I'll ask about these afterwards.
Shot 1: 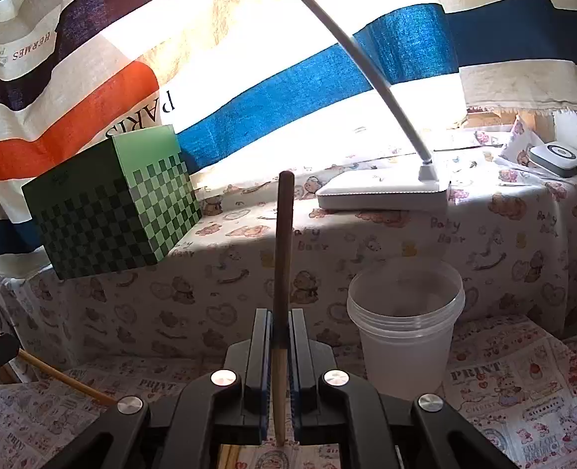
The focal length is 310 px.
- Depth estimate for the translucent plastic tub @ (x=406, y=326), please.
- about 0.193 metres
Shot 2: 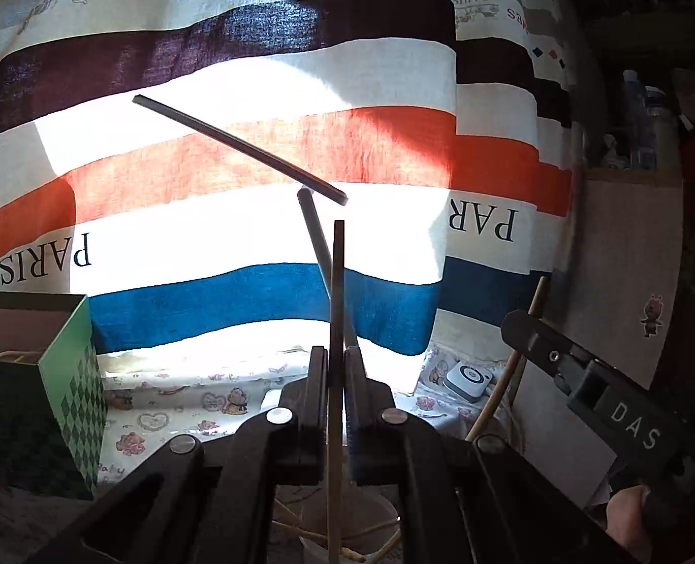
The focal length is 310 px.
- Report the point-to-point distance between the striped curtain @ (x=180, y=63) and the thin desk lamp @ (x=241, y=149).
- about 0.134 metres
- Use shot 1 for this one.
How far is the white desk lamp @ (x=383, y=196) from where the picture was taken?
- about 0.261 metres
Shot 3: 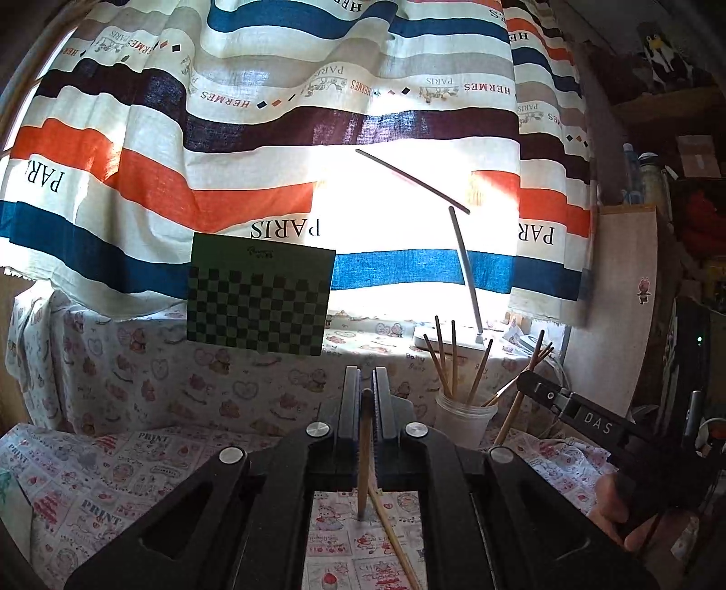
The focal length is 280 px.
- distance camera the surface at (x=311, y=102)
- about 0.320 metres
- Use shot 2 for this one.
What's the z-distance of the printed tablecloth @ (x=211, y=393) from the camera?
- about 0.308 metres
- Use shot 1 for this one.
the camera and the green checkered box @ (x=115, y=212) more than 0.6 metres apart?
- no
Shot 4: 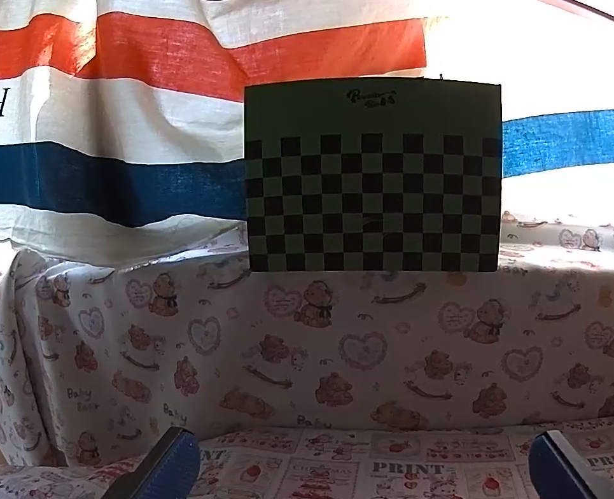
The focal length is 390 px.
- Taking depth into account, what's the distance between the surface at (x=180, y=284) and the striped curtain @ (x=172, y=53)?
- about 0.204 metres
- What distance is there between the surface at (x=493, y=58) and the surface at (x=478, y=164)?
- about 0.219 metres
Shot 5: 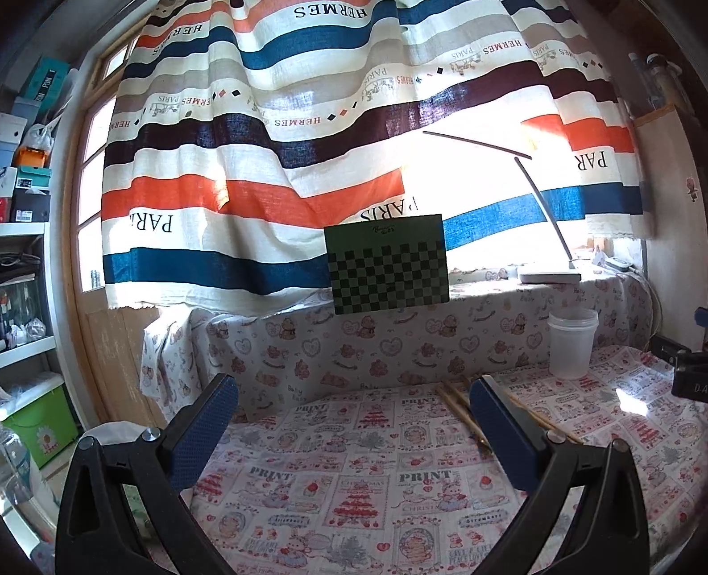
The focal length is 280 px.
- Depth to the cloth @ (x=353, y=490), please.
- about 0.220 metres
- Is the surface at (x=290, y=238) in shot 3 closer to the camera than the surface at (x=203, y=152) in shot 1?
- no
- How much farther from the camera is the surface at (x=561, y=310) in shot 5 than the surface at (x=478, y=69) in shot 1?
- 0.144 metres
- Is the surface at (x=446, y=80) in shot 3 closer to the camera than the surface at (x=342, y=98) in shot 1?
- no
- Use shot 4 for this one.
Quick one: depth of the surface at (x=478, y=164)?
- about 0.237 metres
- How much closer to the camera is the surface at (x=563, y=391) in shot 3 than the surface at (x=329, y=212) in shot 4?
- 0.111 metres
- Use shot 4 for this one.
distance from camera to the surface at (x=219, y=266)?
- about 0.309 metres
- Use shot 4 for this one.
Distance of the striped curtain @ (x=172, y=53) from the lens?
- about 0.302 metres
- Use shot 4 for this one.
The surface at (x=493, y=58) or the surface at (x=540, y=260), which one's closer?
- the surface at (x=540, y=260)
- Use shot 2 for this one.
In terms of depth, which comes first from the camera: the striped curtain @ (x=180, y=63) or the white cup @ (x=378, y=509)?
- the striped curtain
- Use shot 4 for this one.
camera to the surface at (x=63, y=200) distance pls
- about 0.312 metres
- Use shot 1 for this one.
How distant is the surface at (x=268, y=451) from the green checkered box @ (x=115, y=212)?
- about 0.261 metres
